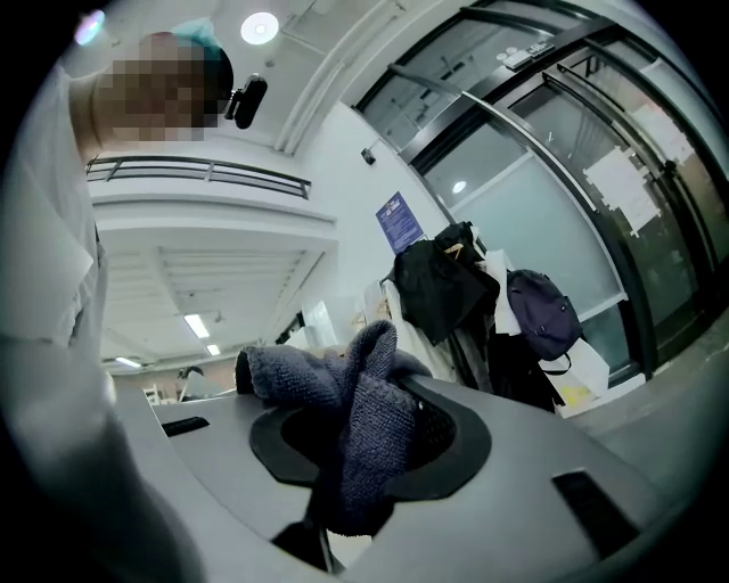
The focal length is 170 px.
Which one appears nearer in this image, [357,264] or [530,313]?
[530,313]

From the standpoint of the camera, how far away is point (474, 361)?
66.1cm

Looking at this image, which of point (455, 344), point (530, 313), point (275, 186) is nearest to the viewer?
point (530, 313)

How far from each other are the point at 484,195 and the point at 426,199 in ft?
1.740

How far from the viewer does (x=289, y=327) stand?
4064 millimetres

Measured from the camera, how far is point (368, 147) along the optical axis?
1.470 metres

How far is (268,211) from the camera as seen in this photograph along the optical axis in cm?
147.4

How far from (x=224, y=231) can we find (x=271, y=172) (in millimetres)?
1460

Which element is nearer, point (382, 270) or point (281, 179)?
point (382, 270)

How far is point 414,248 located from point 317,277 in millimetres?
1670

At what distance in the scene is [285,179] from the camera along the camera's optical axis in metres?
2.141

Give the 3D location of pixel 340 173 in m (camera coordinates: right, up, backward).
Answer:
(-0.391, 1.405, -1.818)

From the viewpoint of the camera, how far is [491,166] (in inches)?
42.14

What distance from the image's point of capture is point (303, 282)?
2.627 metres

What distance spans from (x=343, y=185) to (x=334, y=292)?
1252 mm

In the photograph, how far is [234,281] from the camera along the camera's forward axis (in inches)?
84.98

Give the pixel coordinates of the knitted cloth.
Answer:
(359,427)

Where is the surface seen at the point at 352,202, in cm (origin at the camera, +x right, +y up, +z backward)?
(-20.9, 92.6, -167.9)
